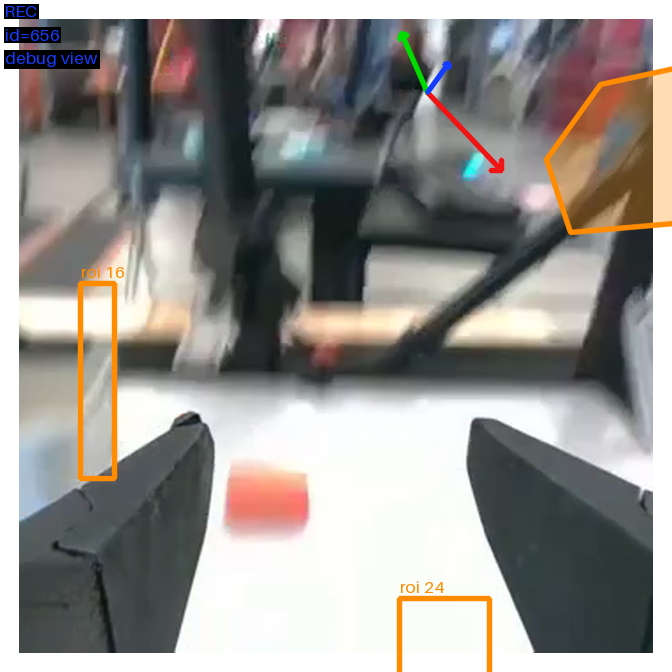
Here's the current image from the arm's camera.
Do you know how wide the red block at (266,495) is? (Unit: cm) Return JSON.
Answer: {"answer_cm": 5.9}
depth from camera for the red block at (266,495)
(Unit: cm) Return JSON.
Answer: {"answer_cm": 40.7}
